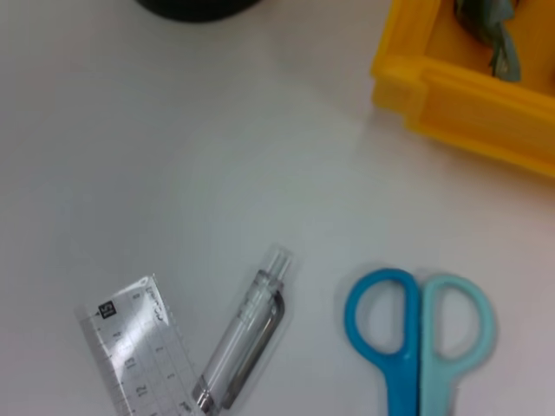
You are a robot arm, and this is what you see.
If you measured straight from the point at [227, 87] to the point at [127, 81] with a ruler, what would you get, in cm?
About 4 cm.

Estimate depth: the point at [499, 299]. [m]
0.19 m.

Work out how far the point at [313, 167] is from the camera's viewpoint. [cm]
21 cm or so.

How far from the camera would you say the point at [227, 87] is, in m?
Approximately 0.22 m.

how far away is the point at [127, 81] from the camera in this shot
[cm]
The depth is 22 cm.

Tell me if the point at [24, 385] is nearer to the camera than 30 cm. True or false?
True

